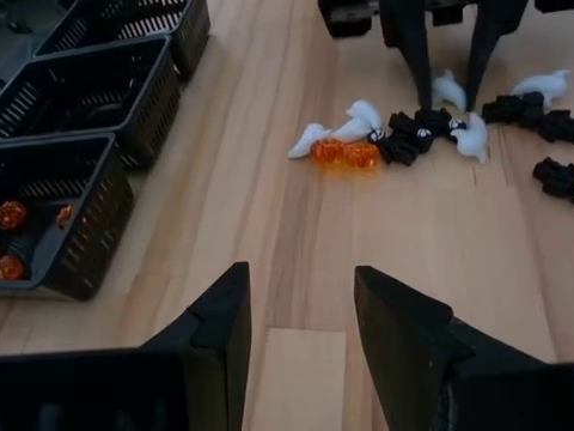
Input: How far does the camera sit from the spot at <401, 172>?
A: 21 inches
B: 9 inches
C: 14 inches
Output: B: 9 inches
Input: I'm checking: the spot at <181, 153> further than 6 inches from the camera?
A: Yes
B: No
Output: A: Yes
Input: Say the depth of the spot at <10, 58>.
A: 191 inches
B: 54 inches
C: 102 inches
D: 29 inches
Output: C: 102 inches
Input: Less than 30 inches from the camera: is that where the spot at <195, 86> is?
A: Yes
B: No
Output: A: Yes
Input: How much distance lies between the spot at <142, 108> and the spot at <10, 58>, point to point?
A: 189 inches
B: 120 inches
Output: B: 120 inches
